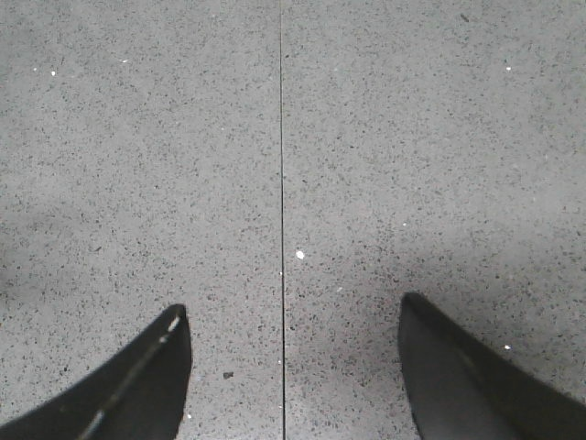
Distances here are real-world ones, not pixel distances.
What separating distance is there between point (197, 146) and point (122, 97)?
0.10 m

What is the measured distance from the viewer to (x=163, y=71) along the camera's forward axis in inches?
17.18

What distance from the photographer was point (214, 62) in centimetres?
43.2

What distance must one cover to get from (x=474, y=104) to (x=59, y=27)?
421 mm

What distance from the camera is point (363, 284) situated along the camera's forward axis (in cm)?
33.5

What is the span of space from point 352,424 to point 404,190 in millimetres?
175

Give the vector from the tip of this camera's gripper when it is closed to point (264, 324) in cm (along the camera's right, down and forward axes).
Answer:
(-2.2, 5.3, 21.8)

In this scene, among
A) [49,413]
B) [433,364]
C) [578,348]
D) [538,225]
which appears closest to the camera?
[49,413]

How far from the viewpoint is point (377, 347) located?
318 millimetres

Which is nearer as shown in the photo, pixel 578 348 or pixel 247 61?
pixel 578 348

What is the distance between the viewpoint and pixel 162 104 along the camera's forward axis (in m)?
0.42

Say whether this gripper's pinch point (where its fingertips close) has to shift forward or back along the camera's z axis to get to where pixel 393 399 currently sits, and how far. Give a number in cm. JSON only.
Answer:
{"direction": "forward", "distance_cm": 18.9}

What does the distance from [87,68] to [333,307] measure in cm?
33.6

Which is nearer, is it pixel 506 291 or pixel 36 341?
pixel 506 291

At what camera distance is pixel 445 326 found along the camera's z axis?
3.71 inches

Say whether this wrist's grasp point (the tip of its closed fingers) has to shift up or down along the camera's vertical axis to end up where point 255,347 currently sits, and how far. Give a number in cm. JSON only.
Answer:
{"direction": "down", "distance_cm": 6.9}

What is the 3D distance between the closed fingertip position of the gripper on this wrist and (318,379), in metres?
0.22

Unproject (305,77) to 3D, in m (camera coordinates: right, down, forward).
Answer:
(0.014, -0.120, 0.411)

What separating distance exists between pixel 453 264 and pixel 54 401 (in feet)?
0.99

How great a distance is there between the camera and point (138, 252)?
36.9cm

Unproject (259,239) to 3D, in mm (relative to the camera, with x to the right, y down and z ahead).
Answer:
(-24, 24, 359)

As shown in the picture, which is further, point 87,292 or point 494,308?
point 87,292

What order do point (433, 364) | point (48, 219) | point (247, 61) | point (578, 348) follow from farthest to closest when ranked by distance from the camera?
point (247, 61) > point (48, 219) > point (578, 348) > point (433, 364)

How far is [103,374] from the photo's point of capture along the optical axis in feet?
0.27

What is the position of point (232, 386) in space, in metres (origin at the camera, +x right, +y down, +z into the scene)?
(-0.041, 0.125, 0.322)

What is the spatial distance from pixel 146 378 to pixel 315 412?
254 mm

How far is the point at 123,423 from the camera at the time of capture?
0.235ft
